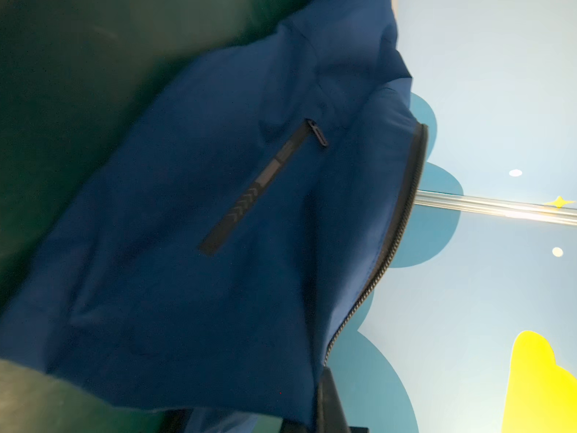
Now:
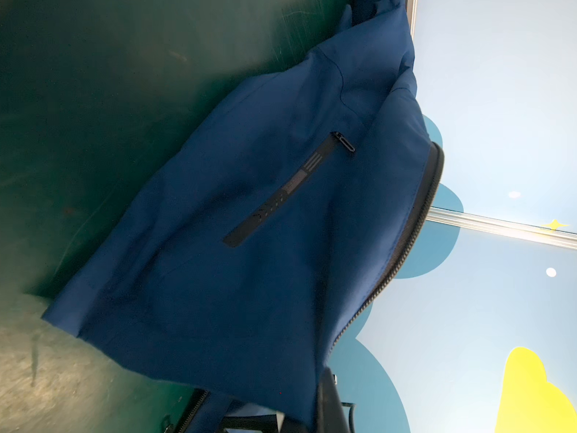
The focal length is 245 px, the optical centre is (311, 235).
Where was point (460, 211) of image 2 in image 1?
[459, 194]
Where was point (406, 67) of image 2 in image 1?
[388, 44]
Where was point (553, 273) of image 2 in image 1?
[559, 253]
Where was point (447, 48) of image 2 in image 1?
[435, 17]
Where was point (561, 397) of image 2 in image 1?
[571, 380]
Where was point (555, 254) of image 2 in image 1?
[561, 232]
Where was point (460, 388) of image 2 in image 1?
[466, 376]
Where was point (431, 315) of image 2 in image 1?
[433, 303]
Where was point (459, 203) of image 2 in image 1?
[458, 186]
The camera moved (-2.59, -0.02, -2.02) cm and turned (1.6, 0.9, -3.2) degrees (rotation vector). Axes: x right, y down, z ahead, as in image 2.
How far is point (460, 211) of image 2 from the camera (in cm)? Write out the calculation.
In image 1: (459, 194)
Lens distortion: small
Corrected for the turn = (459, 194) rotated by (-1.6, -0.9, 3.2) degrees = (455, 209)
Parallax in x = 455 - 460 = -5 px, too small to triangulate
Depth by eye ≈ 76.7 cm
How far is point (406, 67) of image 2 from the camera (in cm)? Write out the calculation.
In image 1: (388, 44)
Lens distortion: small, but non-square pixels can throw off triangulation
Depth by eye ≈ 32.2 cm
